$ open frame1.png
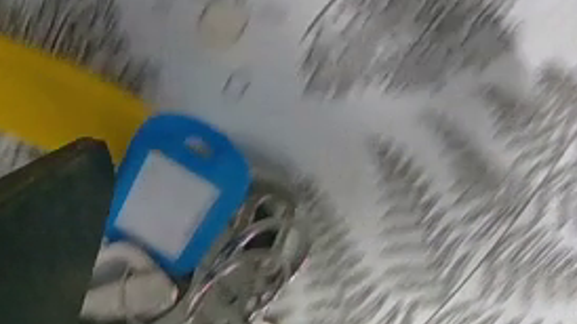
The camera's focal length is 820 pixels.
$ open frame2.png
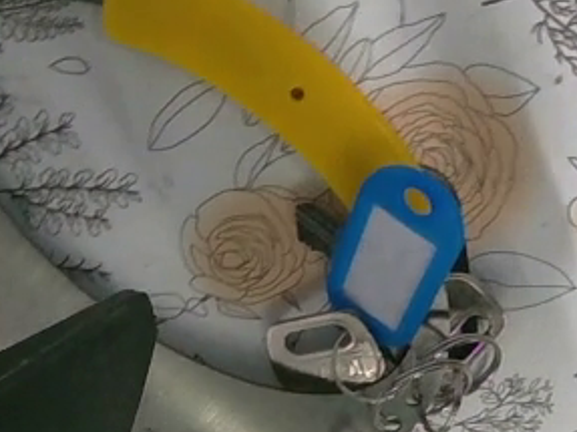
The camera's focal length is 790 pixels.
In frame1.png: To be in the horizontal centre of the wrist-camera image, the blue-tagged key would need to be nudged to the right.
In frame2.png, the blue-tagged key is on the right.
